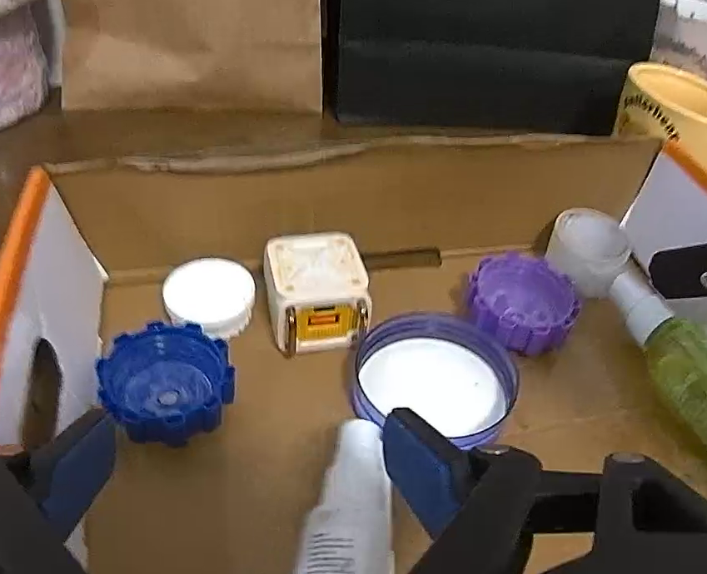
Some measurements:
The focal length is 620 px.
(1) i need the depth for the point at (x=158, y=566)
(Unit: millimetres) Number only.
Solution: 189
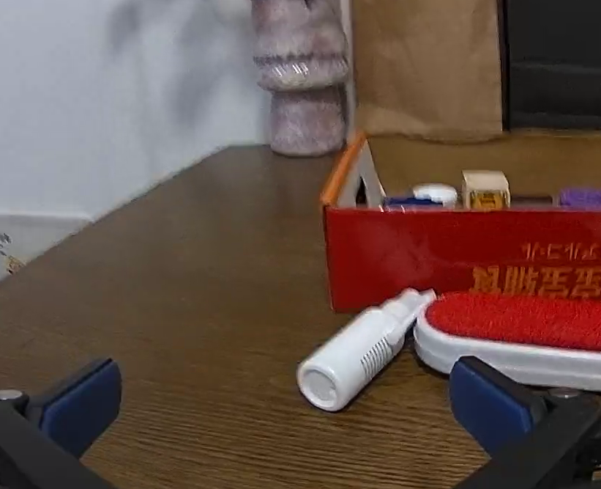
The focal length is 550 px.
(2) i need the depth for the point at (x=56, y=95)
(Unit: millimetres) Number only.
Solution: 976
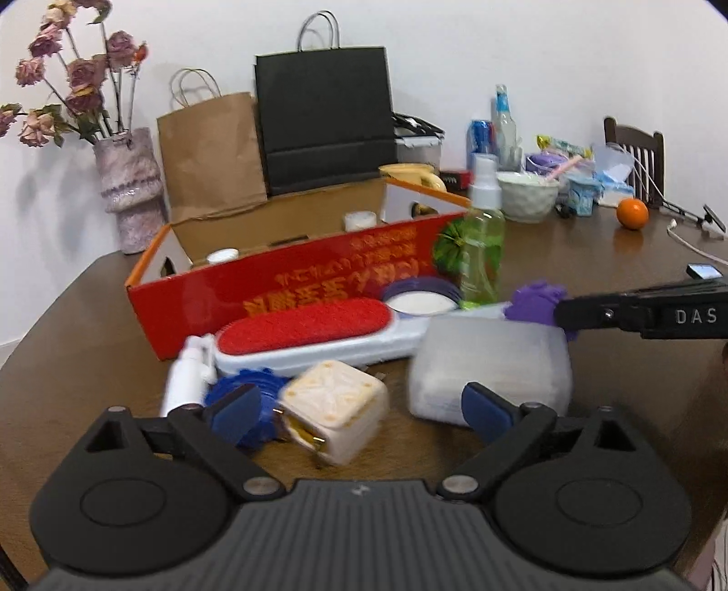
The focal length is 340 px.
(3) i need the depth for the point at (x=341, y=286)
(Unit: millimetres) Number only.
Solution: 286
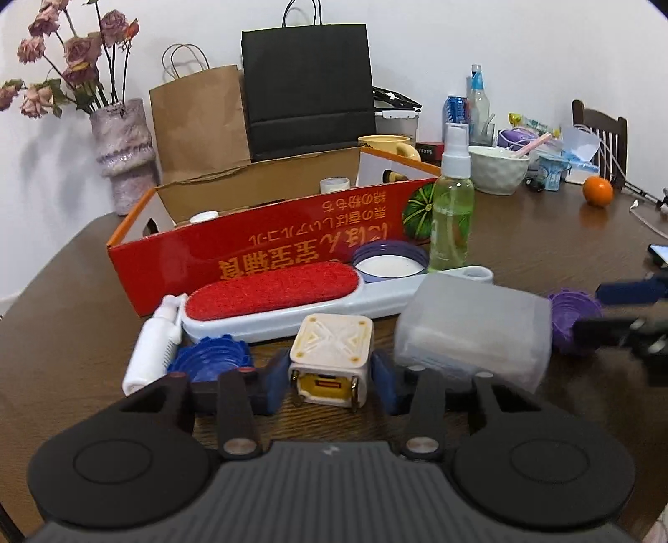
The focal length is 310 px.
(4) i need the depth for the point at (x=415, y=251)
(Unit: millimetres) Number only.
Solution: 280
